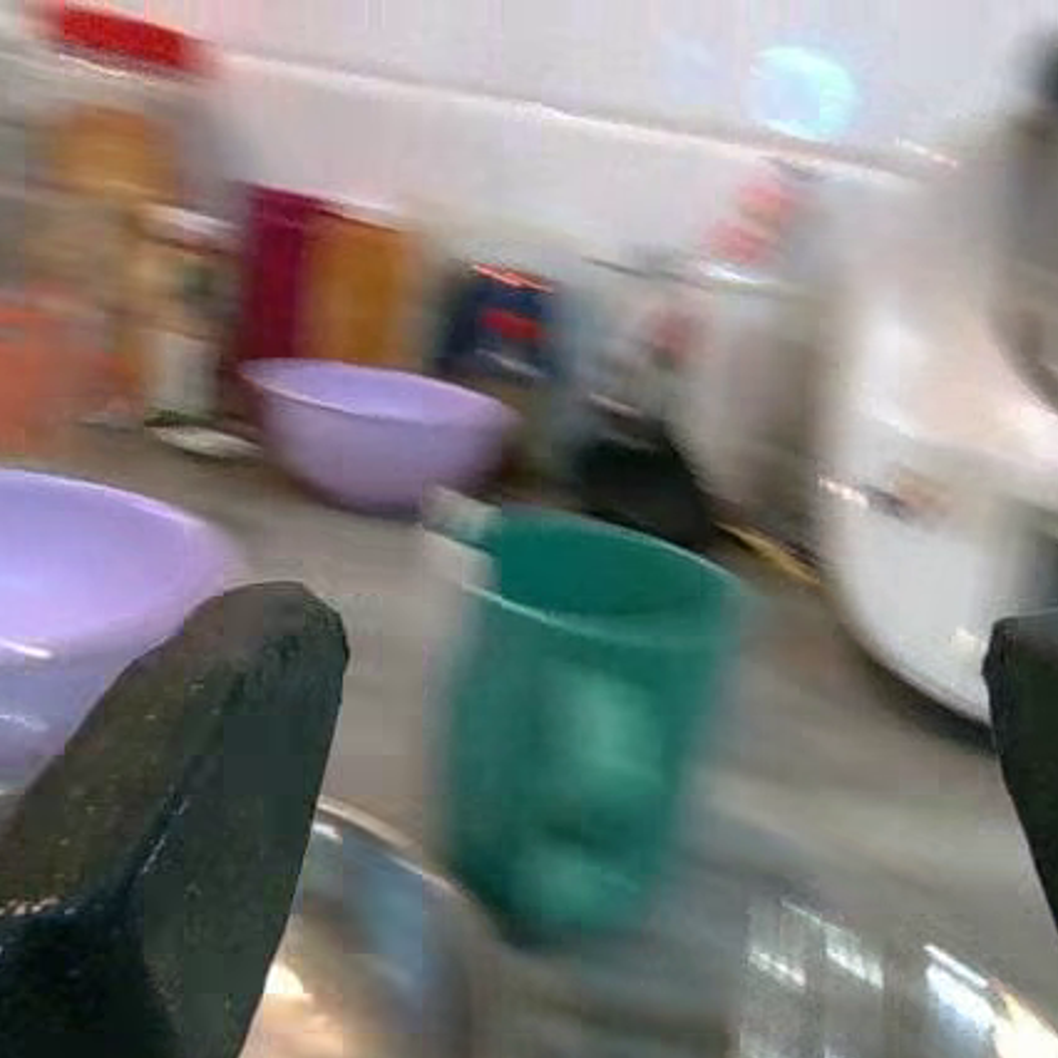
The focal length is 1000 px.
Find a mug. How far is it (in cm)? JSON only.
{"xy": [582, 711], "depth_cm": 22.8}
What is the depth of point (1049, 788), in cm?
8.9
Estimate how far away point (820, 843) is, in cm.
30.0
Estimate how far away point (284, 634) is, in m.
0.085
